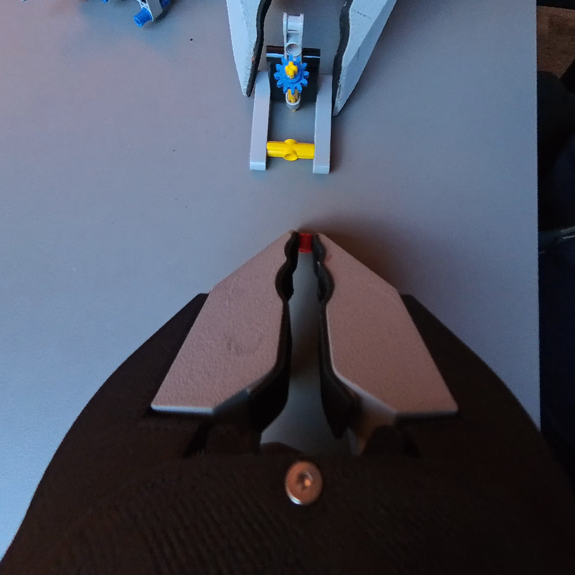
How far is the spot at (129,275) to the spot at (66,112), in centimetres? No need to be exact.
9 centimetres
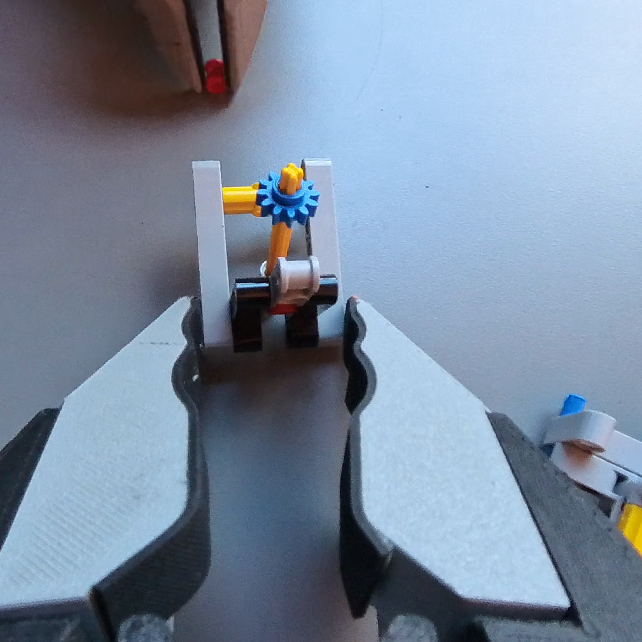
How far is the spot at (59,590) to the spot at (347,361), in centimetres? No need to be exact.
9 centimetres
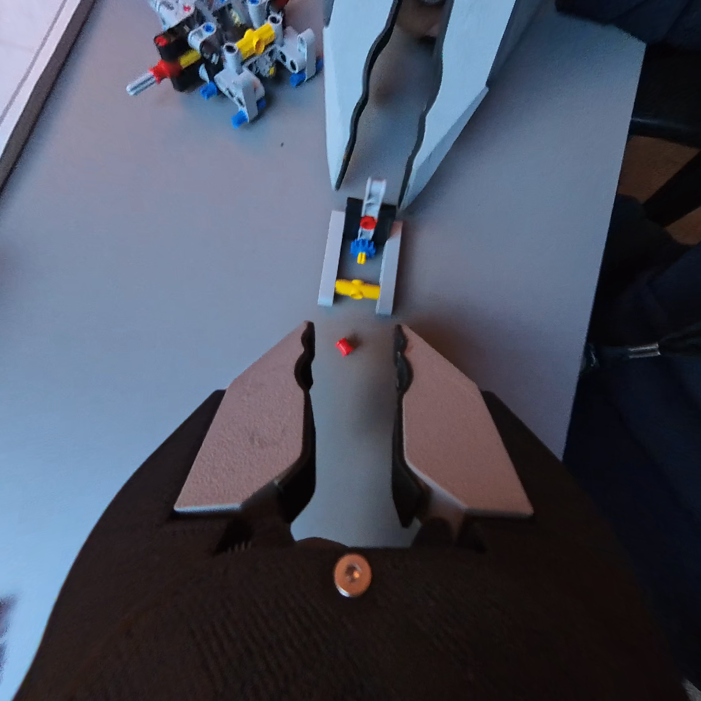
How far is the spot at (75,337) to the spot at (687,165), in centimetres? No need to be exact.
55 centimetres
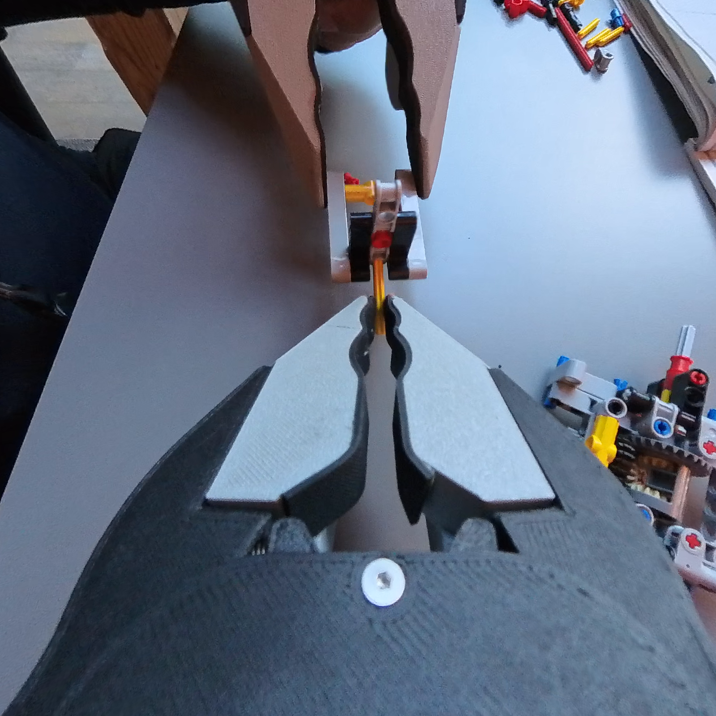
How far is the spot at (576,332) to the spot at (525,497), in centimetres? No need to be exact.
13 centimetres
